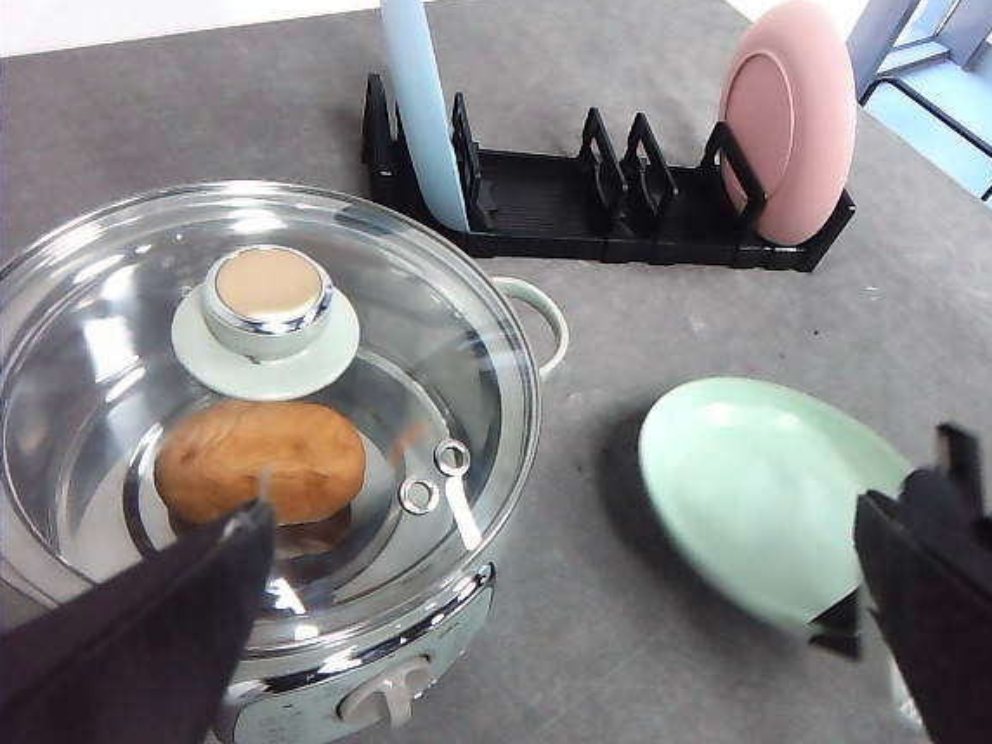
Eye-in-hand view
Distance of the rack at (593, 205) from the lens (m)? A rough figure will do. Tell me briefly.
Answer:
Depth: 0.70 m.
Whats the length of the pink plate at (789, 111)
Answer in m. A rough figure will do. Answer in a sentence.
Answer:
It's 0.18 m long.
